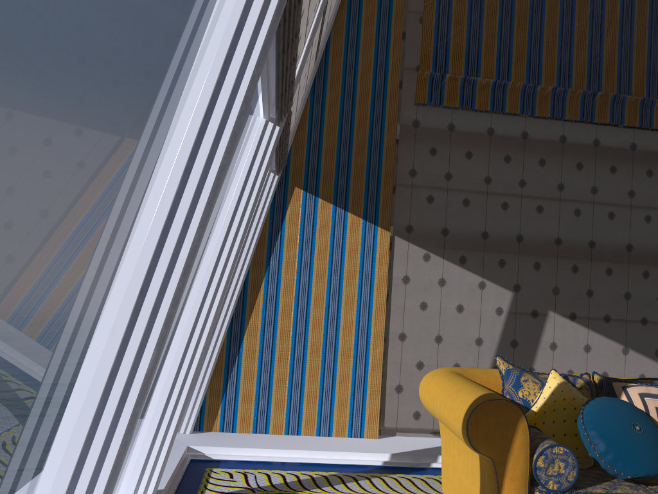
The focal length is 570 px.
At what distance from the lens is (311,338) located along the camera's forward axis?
461cm

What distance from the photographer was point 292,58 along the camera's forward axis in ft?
7.84

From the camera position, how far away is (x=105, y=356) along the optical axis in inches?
59.9

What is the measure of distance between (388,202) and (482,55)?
4.84 feet

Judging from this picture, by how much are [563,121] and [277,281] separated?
9.36 feet

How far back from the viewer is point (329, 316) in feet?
15.2

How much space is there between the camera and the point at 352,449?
428 centimetres

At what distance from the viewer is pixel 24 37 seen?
21.0 m

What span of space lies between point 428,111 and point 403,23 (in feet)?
2.70

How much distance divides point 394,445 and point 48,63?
22.1 meters

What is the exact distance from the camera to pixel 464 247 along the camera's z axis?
484cm

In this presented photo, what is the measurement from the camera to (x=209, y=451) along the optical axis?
4081mm

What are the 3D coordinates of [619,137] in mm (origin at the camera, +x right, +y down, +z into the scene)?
(2465, -1026, 5058)

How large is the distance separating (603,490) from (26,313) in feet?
69.9

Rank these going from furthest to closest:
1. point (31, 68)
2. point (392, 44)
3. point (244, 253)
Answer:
point (31, 68) > point (392, 44) > point (244, 253)

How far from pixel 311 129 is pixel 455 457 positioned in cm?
279

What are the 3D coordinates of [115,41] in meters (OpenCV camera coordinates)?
(-8.76, -8.21, 22.14)

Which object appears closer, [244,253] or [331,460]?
[331,460]

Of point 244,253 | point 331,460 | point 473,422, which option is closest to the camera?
point 473,422

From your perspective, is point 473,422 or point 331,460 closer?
point 473,422

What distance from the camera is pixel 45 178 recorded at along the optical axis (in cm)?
2092

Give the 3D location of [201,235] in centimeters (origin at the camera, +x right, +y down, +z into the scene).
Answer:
(-40, -5, 162)

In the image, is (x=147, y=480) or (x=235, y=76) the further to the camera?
(x=147, y=480)
